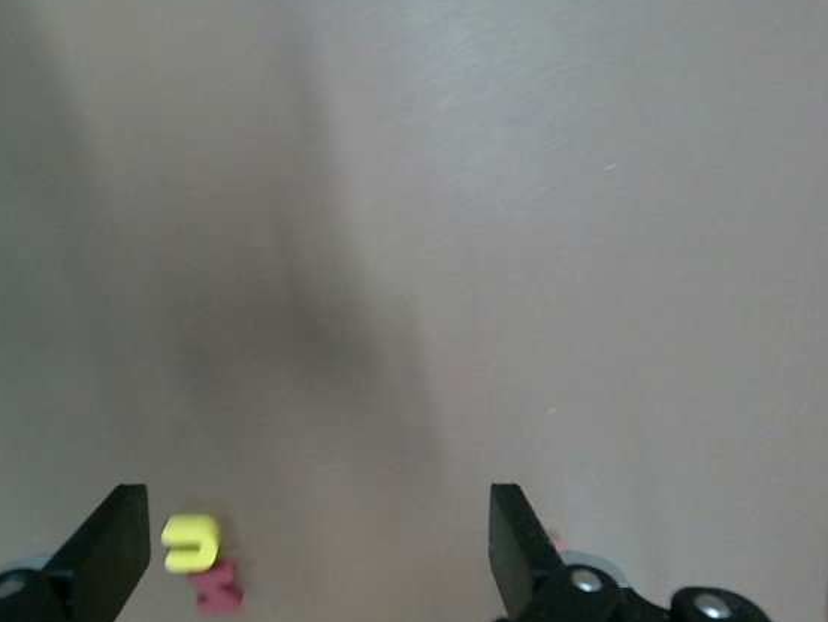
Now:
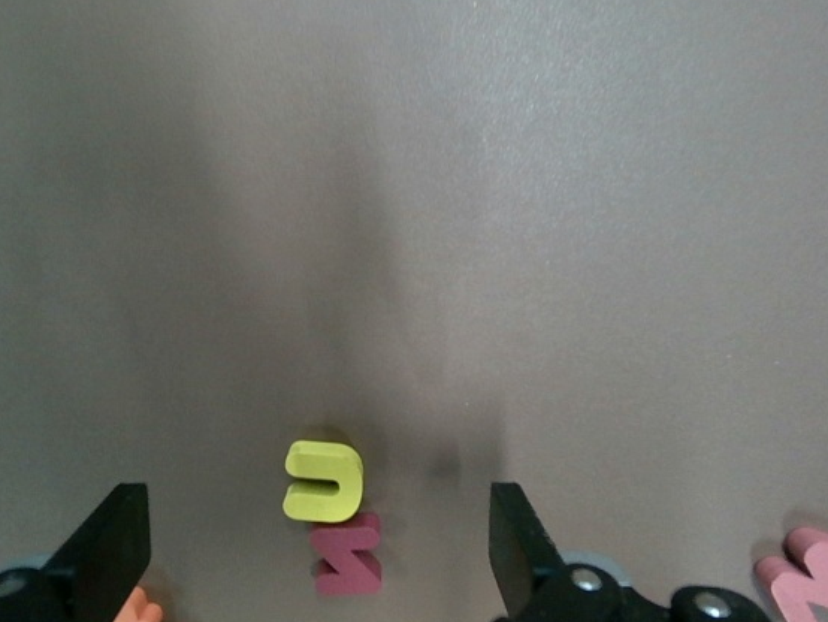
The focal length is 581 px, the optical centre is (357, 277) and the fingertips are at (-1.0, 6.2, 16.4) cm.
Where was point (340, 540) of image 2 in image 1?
[208, 581]
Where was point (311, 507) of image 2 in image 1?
[182, 563]
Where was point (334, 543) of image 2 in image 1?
[204, 583]
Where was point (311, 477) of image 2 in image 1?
[181, 544]
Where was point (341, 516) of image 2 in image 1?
[204, 566]
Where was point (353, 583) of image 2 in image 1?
[221, 607]
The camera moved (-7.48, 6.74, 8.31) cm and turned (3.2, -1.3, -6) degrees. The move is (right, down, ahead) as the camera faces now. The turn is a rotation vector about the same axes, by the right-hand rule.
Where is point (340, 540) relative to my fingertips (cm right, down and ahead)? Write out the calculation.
Same point in image 1: (208, 581)
Lens distortion: small
Without the rotation = (208, 581) rotated by (-3.2, 1.3, 6) degrees = (184, 604)
Shift in x = 184 - 340 = -156 px
Pixels from centre = 184 - 357 = -173 px
Depth = (focal length * move right - pixels from centre * move ahead) / shift = (581 * (-7.48) - (-173) * 8.31) / (-156) = (-4345.88 - (-1437.63)) / (-156) = -2908.25 / (-156) = 18.6 cm
Right of the camera = (x - centre x) * depth / focal length = (340 - 357) * 18.6 / 581 = -0.5 cm
Down from the camera = (y - centre y) * depth / focal length = (540 - 277) * 18.6 / 581 = 8.4 cm
Offset = (right, down, depth) - fingertips = (-0.5, 8.4, 18.6) - (-1.0, 6.2, 16.4) = (0.5, 2.2, 2.2) cm
If I closed now, would that point be between the fingertips? no
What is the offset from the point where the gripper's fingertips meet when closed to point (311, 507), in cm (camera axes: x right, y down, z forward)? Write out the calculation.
Same point in image 1: (182, 563)
Lens distortion: small
Without the rotation = (182, 563) rotated by (-3.2, 1.3, 6) degrees = (160, 582)
Shift in x = 160 - 311 = -151 px
Pixels from centre = 160 - 357 = -197 px
Depth = (focal length * move right - pixels from centre * move ahead) / shift = (581 * (-7.48) - (-197) * 8.31) / (-151) = (-4345.88 - (-1637.07)) / (-151) = -2708.81 / (-151) = 17.9 cm
Right of the camera = (x - centre x) * depth / focal length = (311 - 357) * 17.9 / 581 = -1.4 cm
Down from the camera = (y - centre y) * depth / focal length = (507 - 277) * 17.9 / 581 = 7.1 cm
Offset = (right, down, depth) - fingertips = (-1.4, 7.1, 17.9) - (-1.0, 6.2, 16.4) = (-0.4, 0.9, 1.5) cm
If I closed now, would that point be between the fingertips? maybe
